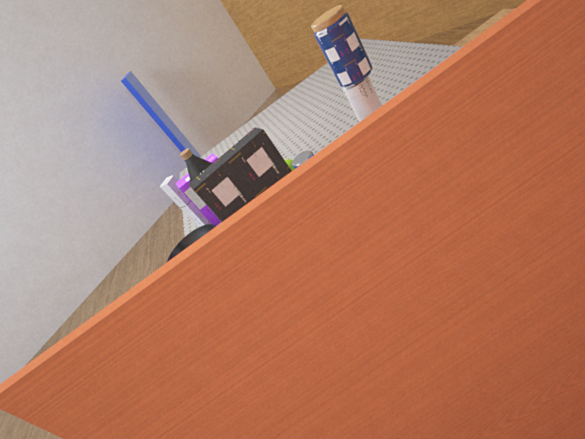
Question: Given the jar near column 342, row 46 and the box near column 183, row 201, return the one farther from the camera.
Answer: box

Question: Given the surface at column 519, row 149 and the surface at column 294, row 161, return the one farther from the camera.
Answer: surface at column 294, row 161

Question: Given the surface at column 191, row 242 and the surface at column 392, row 126, return the one farther from the camera.
Answer: surface at column 191, row 242

Question: Given the surface at column 221, row 197 and the surface at column 305, row 141, return the one farther from the camera.
Answer: surface at column 305, row 141

